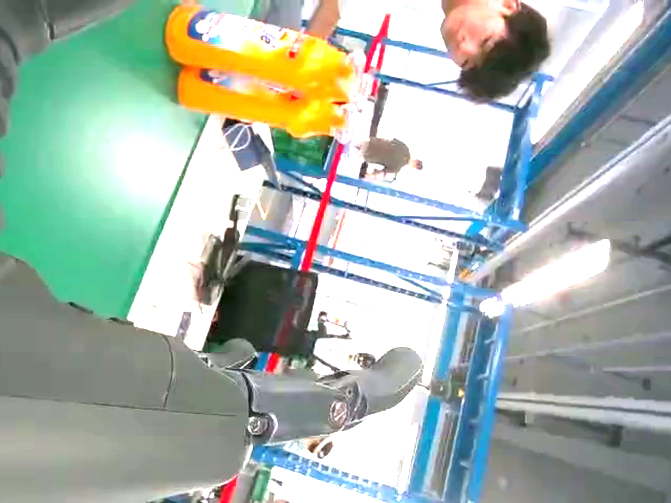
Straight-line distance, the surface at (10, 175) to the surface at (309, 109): 413 millimetres.
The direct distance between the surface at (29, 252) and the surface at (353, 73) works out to 488 millimetres.
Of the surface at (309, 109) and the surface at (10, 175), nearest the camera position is the surface at (10, 175).
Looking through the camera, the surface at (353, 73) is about 666 millimetres away.
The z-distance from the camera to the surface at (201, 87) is 720 millimetres.
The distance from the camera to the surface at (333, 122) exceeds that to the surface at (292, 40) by 101 millimetres.
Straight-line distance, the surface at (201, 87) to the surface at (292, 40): 184 millimetres.
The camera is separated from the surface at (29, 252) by 494 millimetres.
